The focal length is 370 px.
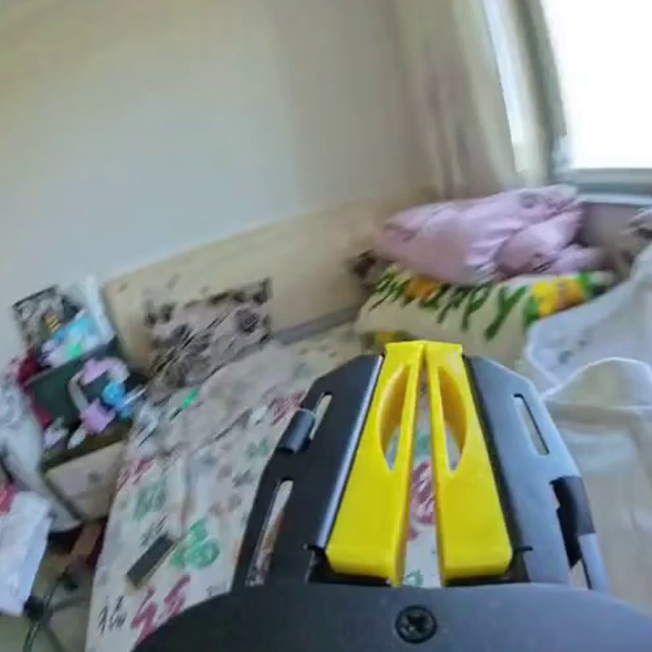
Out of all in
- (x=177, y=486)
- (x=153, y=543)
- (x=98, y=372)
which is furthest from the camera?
(x=98, y=372)

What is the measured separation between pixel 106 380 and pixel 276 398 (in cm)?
91.3

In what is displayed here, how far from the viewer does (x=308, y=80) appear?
5.965 feet

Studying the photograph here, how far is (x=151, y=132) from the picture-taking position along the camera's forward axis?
5.725 ft

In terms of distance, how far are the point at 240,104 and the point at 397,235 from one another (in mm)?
1164

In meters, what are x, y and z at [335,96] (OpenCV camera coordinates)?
(-0.011, -1.285, 1.867)

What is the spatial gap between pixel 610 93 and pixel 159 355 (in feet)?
7.437

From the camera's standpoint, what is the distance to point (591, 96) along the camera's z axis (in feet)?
3.411

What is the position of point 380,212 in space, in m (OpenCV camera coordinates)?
(0.289, -0.643, 2.021)

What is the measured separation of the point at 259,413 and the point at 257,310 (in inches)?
23.18

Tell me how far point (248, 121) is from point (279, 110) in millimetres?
177

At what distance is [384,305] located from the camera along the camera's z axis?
1.431 m

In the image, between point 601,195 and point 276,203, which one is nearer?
point 601,195

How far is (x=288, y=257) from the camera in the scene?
197.3cm

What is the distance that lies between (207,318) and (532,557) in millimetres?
1791

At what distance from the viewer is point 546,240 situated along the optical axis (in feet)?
3.212

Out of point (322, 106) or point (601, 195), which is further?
point (322, 106)

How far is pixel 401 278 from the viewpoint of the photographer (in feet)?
4.778

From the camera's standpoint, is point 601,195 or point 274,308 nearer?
point 601,195

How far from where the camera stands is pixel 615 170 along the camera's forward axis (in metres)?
1.039

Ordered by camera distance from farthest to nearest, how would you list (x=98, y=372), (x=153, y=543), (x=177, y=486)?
(x=98, y=372)
(x=177, y=486)
(x=153, y=543)

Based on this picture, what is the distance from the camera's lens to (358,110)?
6.273 ft

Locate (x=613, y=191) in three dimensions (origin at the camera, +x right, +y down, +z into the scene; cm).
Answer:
(100.2, -51.1, 99.5)
